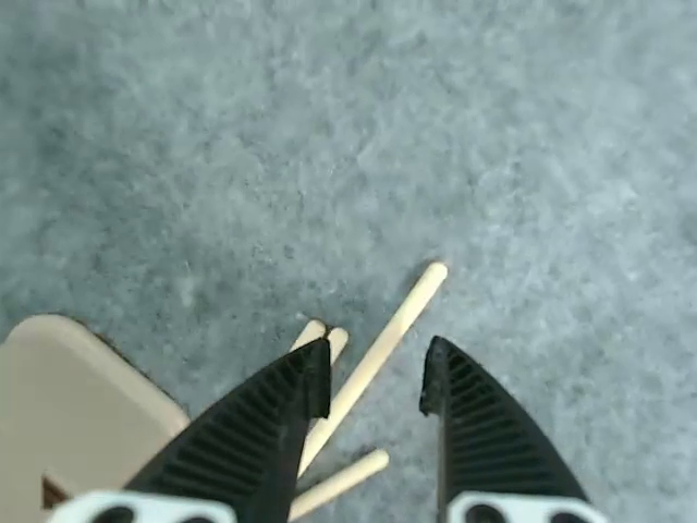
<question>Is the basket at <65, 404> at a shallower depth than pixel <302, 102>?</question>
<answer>No</answer>
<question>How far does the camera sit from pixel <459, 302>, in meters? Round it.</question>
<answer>0.14</answer>
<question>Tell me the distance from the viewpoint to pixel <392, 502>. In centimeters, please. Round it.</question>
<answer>16</answer>
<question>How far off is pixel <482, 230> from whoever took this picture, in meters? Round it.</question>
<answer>0.13</answer>
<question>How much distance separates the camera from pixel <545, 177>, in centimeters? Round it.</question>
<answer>13</answer>
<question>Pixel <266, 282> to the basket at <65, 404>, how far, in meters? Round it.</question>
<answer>0.08</answer>
